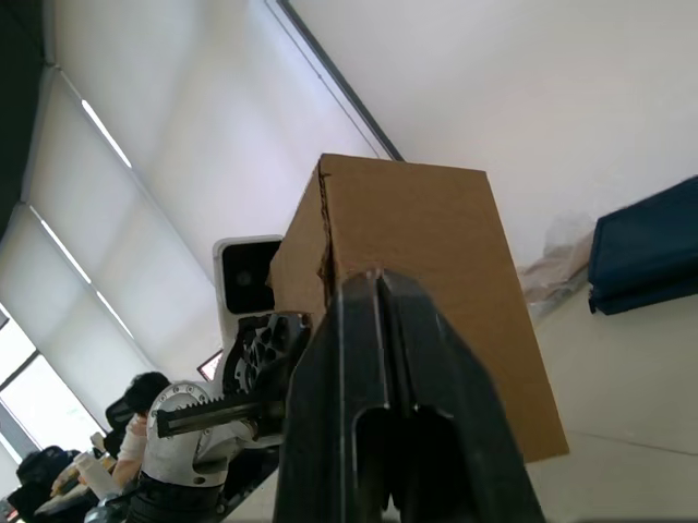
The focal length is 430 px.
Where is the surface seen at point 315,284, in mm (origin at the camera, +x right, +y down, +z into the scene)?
(-11, 9, 137)

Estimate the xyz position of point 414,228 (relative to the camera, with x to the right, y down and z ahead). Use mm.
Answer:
(20, -9, 130)

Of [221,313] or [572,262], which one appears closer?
[221,313]

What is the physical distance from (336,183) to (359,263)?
24mm

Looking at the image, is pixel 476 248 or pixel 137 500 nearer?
pixel 476 248

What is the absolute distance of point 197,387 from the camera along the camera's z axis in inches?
11.78

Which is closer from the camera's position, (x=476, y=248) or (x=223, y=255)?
(x=476, y=248)

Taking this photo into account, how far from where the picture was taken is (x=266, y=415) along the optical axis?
0.198 m

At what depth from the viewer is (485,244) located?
0.139 meters

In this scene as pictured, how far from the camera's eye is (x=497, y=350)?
4.93 inches

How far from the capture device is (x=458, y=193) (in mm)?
139

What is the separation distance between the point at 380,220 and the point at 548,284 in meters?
0.581

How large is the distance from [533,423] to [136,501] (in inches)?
10.79

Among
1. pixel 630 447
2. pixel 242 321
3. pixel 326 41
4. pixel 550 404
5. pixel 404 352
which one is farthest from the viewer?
pixel 326 41

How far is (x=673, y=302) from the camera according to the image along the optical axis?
46.7cm

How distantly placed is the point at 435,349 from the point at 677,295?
0.522 m

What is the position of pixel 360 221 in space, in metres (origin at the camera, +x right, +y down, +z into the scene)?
(0.003, -0.011, 0.124)

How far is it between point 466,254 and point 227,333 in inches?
6.33

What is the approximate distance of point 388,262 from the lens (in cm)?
12.4

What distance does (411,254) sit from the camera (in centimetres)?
12.7

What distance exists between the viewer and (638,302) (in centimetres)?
48.5

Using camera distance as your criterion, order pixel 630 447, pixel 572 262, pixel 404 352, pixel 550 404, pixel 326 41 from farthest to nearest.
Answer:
1. pixel 326 41
2. pixel 572 262
3. pixel 630 447
4. pixel 550 404
5. pixel 404 352

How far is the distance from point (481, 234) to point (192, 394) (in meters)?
0.243
